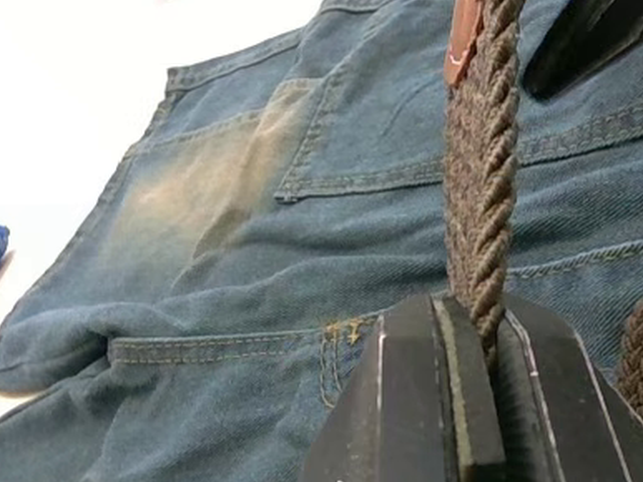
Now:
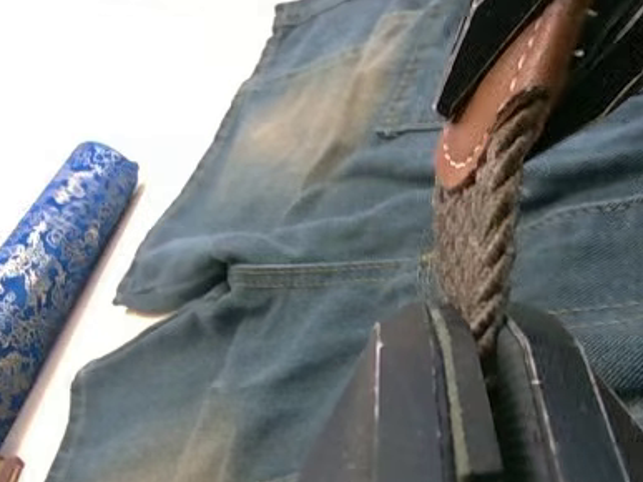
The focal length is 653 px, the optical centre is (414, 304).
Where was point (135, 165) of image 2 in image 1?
[5, 229]
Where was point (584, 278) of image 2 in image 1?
hidden
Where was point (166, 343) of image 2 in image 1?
[32, 427]
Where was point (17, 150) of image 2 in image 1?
out of view
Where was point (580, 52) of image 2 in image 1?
moved
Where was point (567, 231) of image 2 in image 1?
hidden
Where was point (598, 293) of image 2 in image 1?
hidden
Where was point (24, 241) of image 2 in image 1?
out of view
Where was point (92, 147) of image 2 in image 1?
out of view
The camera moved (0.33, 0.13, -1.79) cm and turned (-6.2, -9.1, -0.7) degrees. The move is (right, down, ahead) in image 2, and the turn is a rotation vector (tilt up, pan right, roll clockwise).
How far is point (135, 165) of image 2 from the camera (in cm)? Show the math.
In image 1: (5, 229)
Lens distortion: small
Without the rotation = (5, 229) rotated by (6.2, 9.1, 0.7) degrees = (133, 161)
Disparity in y = 161 - 165 = -4 px, too small to triangulate
Depth ≈ 58.0 cm
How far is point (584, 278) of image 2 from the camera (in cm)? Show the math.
In image 1: hidden, so can't triangulate
Depth ≈ 20.2 cm
